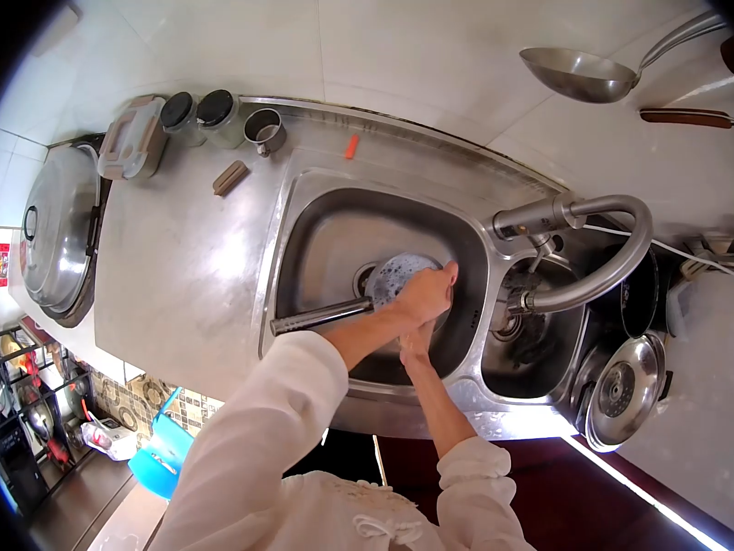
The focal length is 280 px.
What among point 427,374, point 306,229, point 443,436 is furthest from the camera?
point 306,229

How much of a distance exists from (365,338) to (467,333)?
30.9 cm

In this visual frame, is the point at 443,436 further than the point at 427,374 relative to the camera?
No

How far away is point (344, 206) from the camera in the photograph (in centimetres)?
64.2

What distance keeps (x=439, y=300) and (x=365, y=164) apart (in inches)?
11.07

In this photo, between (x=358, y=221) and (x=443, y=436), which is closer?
(x=443, y=436)

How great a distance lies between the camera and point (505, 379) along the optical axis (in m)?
0.647

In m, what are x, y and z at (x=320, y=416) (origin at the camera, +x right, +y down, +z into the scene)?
(-0.047, 0.134, 0.247)

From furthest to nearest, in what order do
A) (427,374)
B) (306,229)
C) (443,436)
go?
(306,229) > (427,374) > (443,436)

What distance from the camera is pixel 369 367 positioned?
100.8 cm

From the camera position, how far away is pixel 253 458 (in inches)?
6.94

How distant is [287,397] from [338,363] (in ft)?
0.206

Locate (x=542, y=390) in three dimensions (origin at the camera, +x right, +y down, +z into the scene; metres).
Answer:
(0.440, 0.286, 0.572)

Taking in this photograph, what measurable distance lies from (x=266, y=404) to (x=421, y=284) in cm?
27.8

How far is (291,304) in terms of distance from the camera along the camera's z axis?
612mm

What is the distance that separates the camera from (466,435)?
34.6cm

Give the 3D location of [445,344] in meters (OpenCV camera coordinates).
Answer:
(0.180, 0.158, 0.626)

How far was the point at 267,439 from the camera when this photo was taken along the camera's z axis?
19.6cm

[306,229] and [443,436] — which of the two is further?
[306,229]

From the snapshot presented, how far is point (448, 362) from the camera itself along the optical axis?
575 millimetres

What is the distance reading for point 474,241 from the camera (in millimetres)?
548

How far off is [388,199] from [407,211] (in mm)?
53

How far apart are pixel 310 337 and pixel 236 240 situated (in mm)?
292
